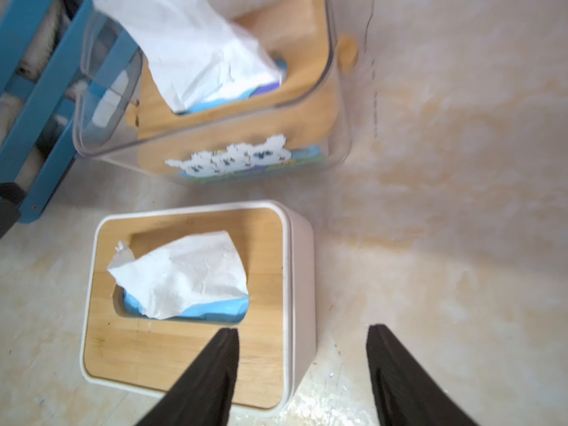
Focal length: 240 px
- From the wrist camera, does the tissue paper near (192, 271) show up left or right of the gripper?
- Pretty sure it's left.
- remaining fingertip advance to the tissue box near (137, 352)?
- The tissue box near (137, 352): 4.7 cm.
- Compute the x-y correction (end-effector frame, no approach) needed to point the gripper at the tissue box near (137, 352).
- 11.9 cm to the left and 7.6 cm down, then it's aligned.
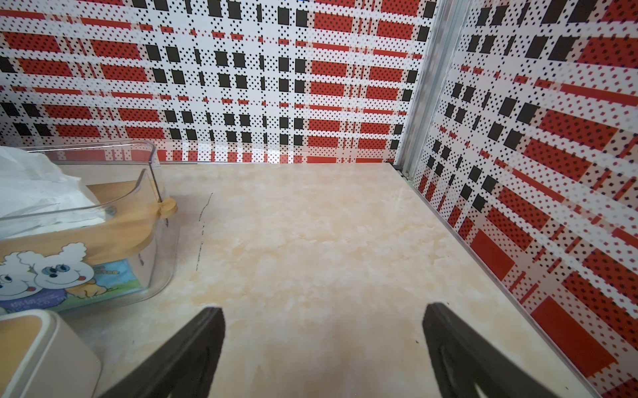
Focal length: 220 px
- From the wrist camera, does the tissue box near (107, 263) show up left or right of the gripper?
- Pretty sure it's left.
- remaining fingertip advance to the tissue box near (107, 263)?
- The tissue box near (107, 263): 7.7 cm.
